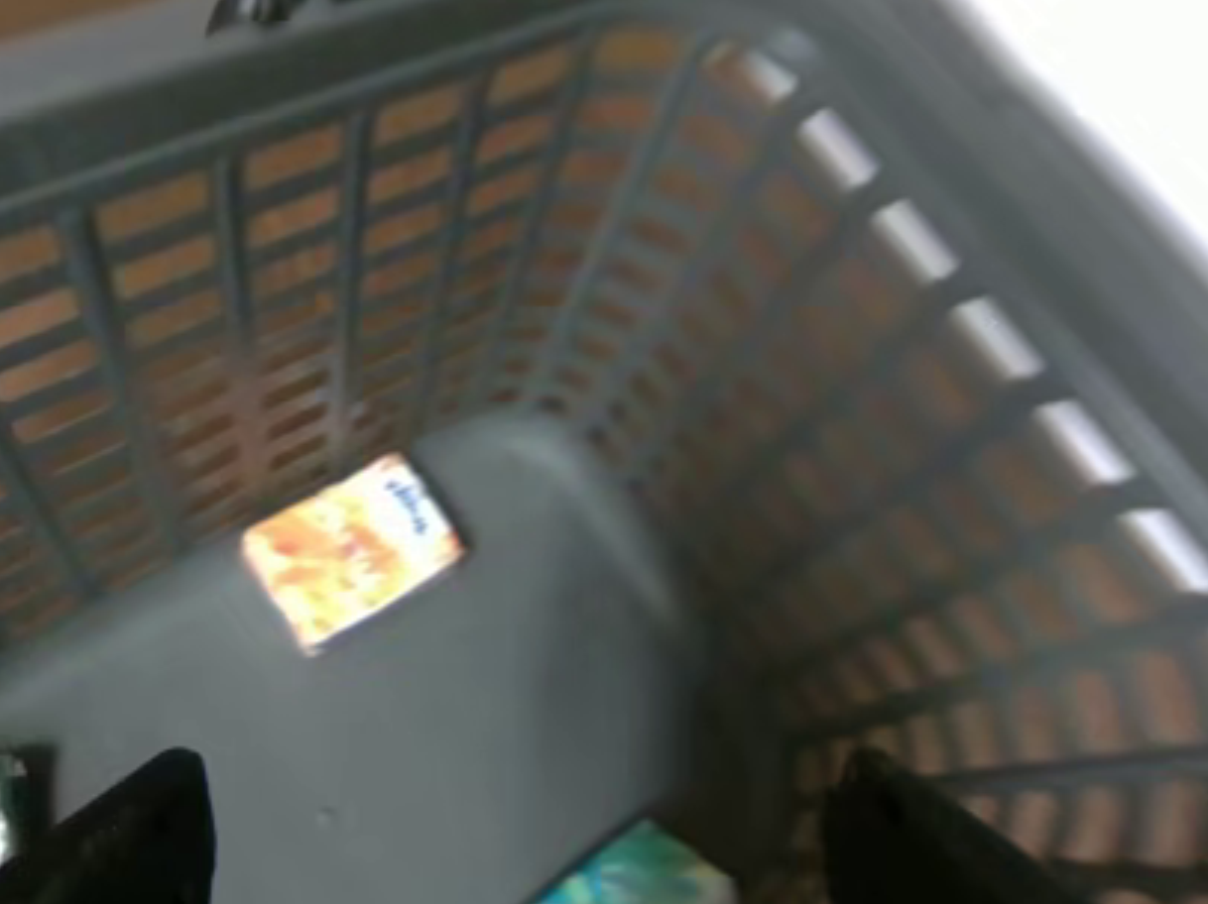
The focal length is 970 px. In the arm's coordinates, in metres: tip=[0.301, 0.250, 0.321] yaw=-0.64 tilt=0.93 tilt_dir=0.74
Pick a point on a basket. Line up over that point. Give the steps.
Basket: pixel (596, 212)
Going straight down, the gripper lands at: (306, 892)
Offset right in the image ≈ 0.067 m
Offset up in the image ≈ 0.212 m
Image right, in the arm's axes = (cos(yaw), sin(yaw)) = (cos(-0.64), sin(-0.64)) = (0.802, -0.597)
Image up, in the arm's axes = (-sin(yaw), cos(yaw)) = (0.597, 0.802)
Move = offset right * image right + offset up * image up = 0.067 * (0.802, -0.597) + 0.212 * (0.597, 0.802) = (0.180, 0.130) m
Target = tip + move = (0.301, 0.250) + (0.180, 0.130) = (0.481, 0.380) m
Length of the move = sqrt(0.180^2 + 0.130^2) = 0.222 m
Lined up already (within 0.02 m)? 0.222 >= 0.02, so no
